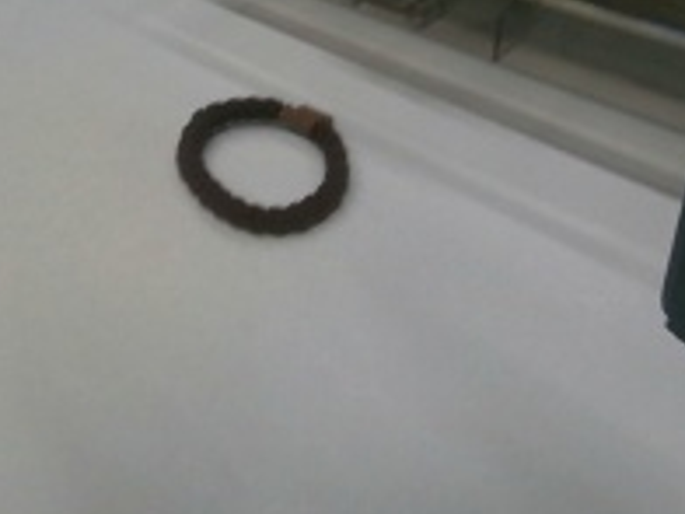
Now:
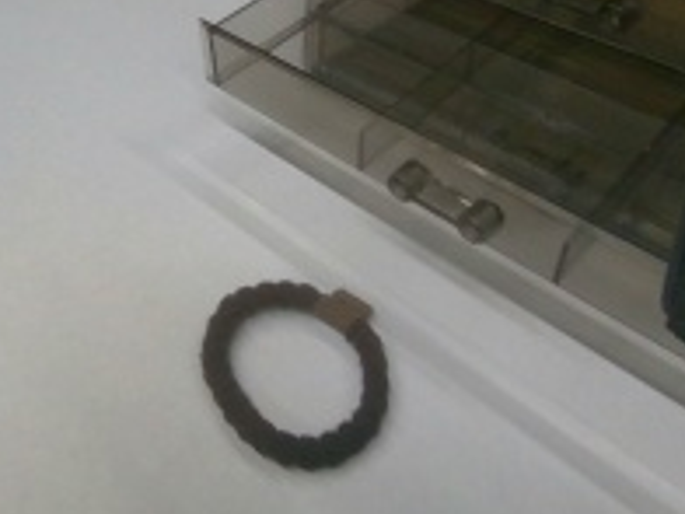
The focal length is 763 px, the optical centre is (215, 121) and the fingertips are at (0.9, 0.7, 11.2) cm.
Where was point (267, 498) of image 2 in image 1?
[239, 260]
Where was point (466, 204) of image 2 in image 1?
out of view
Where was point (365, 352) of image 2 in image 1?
[326, 145]
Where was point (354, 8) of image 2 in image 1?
out of view
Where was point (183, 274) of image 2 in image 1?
[158, 104]
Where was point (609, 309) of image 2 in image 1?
[544, 73]
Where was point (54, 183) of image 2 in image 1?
[34, 48]
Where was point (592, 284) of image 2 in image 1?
[533, 57]
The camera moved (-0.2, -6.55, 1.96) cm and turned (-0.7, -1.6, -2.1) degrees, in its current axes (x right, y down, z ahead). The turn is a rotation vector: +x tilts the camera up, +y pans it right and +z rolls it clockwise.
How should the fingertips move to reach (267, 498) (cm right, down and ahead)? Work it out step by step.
In image 1: (239, 260)
Lens distortion: small
With the camera's turn undone = (239, 260) rotated by (0.7, 1.6, 2.1) degrees = (255, 252)
Shift in y = 252 - 498 = -246 px
Pixels from centre = 252 - 121 = 131 px
Depth = (focal length * move down - pixels from centre * move ahead) / shift = (763 * (-6.55) - 131 * 1.96) / (-246) = (-4997.65 - 256.76) / (-246) = -5254.41 / (-246) = 21.4 cm
Right of the camera = (x - centre x) * depth / focal length = (267 - 215) * 21.4 / 763 = 1.5 cm
Down from the camera = (y - centre y) * depth / focal length = (498 - 121) * 21.4 / 763 = 10.6 cm
From the fingertips = (right, down, depth) - fingertips = (1.5, 10.6, 21.4) - (0.9, 0.7, 11.2) = (0.6, 9.9, 10.2) cm
Is that point where the fingertips would close? no
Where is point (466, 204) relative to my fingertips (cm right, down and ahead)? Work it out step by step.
In image 1: out of view, so can't triangulate
Depth by eye: about 22.6 cm
Right of the camera = (x - centre x) * depth / focal length = (466 - 215) * 22.6 / 763 = 7.4 cm
Down from the camera = (y - centre y) * depth / focal length = (204 - 121) * 22.6 / 763 = 2.5 cm
From the fingertips = (right, down, depth) - fingertips = (7.4, 2.5, 22.6) - (0.9, 0.7, 11.2) = (6.5, 1.8, 11.4) cm
Is that point where the fingertips would close? no
